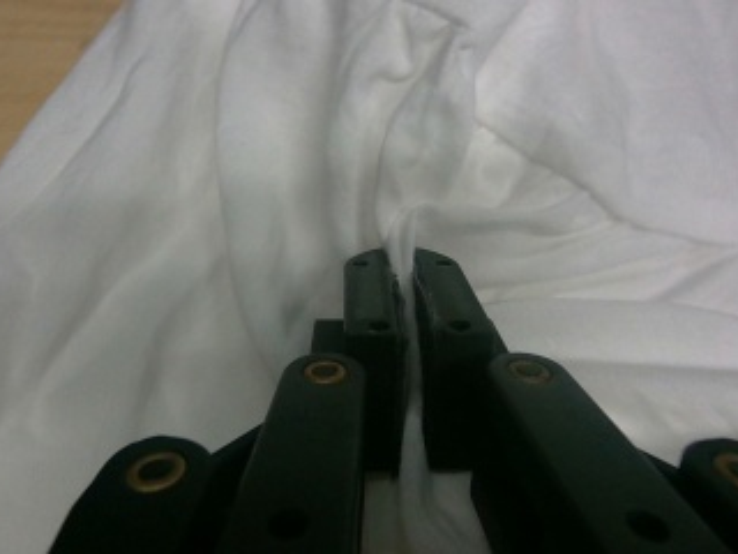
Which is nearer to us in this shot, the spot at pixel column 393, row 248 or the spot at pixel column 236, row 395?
spot at pixel column 236, row 395
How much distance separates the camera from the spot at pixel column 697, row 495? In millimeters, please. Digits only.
60
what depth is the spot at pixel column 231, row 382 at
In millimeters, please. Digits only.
96
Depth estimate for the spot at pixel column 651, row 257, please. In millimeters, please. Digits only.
125
